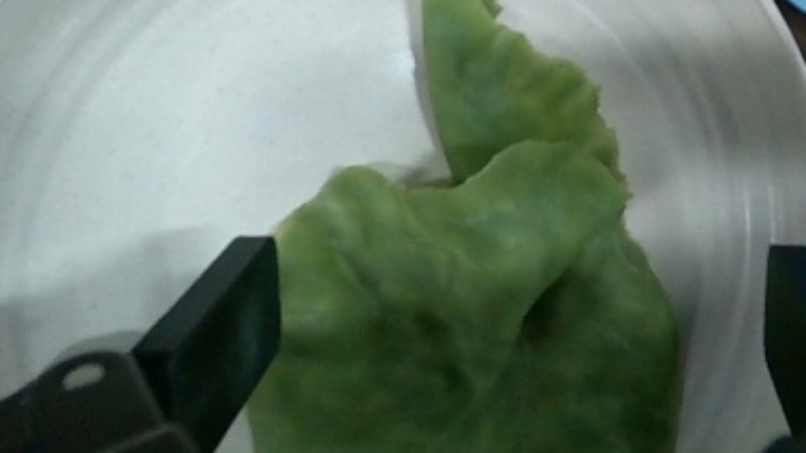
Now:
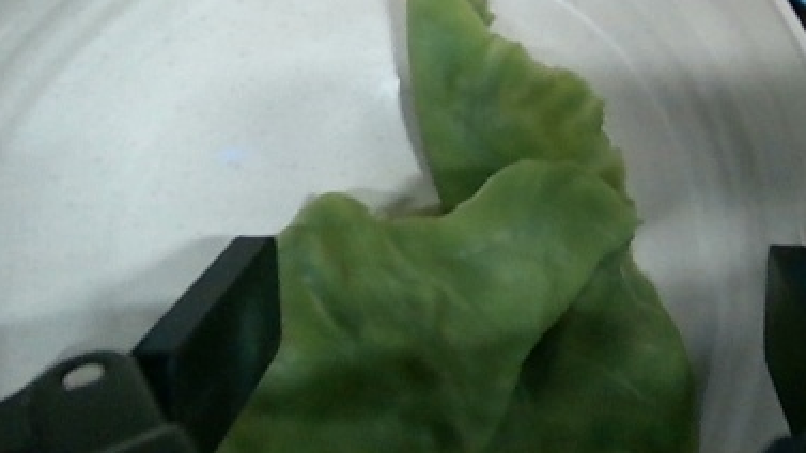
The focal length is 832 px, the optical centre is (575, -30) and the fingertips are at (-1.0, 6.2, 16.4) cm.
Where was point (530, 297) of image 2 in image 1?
[530, 260]
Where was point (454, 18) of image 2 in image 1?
[463, 11]
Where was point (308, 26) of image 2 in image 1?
[334, 17]
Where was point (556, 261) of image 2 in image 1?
[555, 229]
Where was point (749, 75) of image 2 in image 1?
[734, 63]
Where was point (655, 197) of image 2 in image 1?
[646, 172]
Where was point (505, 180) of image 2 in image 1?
[509, 158]
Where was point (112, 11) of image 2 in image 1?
[161, 4]
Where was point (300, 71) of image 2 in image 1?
[326, 57]
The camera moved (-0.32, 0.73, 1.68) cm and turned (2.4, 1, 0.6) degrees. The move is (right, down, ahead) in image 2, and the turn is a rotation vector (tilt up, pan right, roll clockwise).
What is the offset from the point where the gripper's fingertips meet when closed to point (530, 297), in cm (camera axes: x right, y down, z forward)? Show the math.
Match in image 1: (530, 260)
Lens distortion: small
Without the rotation = (530, 260) rotated by (-2.4, -1, -0.6) degrees = (518, 301)
Disparity in x = 518 - 530 = -12 px
Pixels from centre = 518 - 575 = -57 px
Depth = (focal length · move right - pixels from centre · move ahead) / disparity = (832 · (-0.32) - (-57) · 1.68) / (-12) = (-266.24 - (-95.76)) / (-12) = -170.48 / (-12) = 14.2 cm
Right of the camera = (x - centre x) · depth / focal length = (530 - 575) · 14.2 / 832 = -0.8 cm
Down from the camera = (y - centre y) · depth / focal length = (297 - (-30)) · 14.2 / 832 = 5.6 cm
Offset = (right, down, depth) - fingertips = (-0.8, 5.6, 14.2) - (-1.0, 6.2, 16.4) = (0.2, -0.6, -2.2) cm
Between the fingers? yes
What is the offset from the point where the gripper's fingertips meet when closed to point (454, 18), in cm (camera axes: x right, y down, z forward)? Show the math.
Match in image 1: (463, 11)
Lens distortion: small
Without the rotation = (463, 11) rotated by (-2.4, -1, -0.6) degrees = (448, 47)
Disparity in y = 47 - 18 = 29 px
Pixels from centre = 47 - (-30) = 77 px
Depth = (focal length · move down - pixels from centre · move ahead) / disparity = (832 · 0.73 - 77 · 1.68) / 29 = (607.36 - 129.36) / 29 = 478 / 29 = 16.5 cm
Right of the camera = (x - centre x) · depth / focal length = (454 - 575) · 16.5 / 832 = -2.4 cm
Down from the camera = (y - centre y) · depth / focal length = (18 - (-30)) · 16.5 / 832 = 1.0 cm
Offset = (right, down, depth) - fingertips = (-2.4, 1.0, 16.5) - (-1.0, 6.2, 16.4) = (-1.4, -5.2, 0.1) cm
Between the fingers? no
